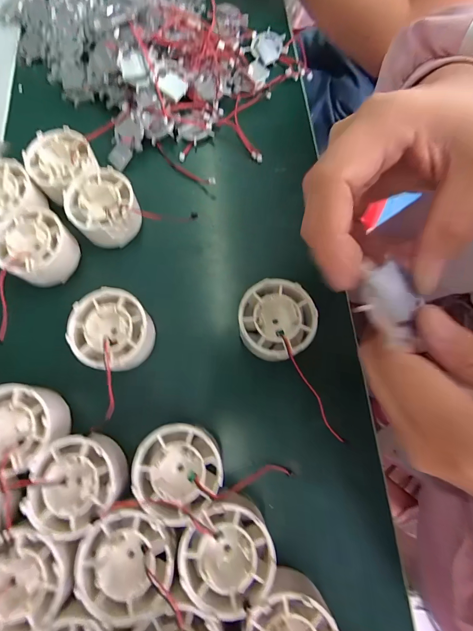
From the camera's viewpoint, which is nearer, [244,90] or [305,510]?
[305,510]

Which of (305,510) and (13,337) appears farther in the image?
(13,337)

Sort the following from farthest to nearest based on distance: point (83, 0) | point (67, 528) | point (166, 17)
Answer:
1. point (83, 0)
2. point (166, 17)
3. point (67, 528)

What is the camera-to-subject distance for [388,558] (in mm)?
218

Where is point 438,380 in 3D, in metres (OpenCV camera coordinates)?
(0.078, 0.025, 0.130)

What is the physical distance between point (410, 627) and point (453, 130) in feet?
0.903

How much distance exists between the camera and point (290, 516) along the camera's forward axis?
0.223 m

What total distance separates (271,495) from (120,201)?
0.239m

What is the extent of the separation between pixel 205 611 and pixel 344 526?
9.7 centimetres

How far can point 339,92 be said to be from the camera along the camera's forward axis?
1.585 feet

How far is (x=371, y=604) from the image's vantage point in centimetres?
21.4

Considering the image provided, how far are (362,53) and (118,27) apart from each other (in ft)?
0.883

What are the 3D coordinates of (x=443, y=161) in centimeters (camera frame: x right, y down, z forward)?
(8.2, -6.2, 12.9)

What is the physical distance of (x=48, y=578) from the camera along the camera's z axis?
18.2 cm

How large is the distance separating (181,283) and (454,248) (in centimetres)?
22.6

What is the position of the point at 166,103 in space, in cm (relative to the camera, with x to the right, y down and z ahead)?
(-6.5, -19.5, 28.5)

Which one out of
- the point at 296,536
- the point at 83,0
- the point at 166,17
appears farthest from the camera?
the point at 83,0

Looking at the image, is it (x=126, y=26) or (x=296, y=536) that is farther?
(x=126, y=26)

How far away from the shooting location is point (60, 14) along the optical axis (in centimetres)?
32.6

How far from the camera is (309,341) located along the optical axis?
0.215m

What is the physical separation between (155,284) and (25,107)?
22.6cm

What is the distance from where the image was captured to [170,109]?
287 mm

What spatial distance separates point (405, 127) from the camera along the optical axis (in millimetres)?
120
